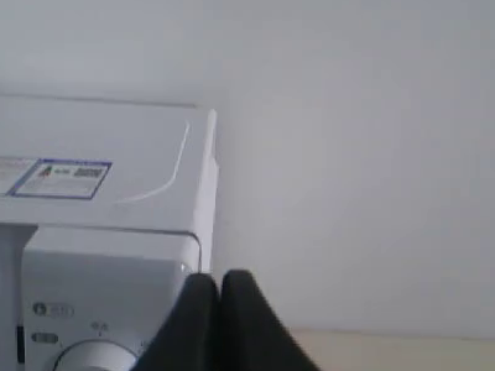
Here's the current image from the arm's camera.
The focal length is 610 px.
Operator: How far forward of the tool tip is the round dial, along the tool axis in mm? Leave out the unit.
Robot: 129
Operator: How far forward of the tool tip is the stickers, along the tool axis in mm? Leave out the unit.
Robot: 232
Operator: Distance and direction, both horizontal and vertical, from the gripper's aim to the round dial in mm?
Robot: 56 left, then 117 down
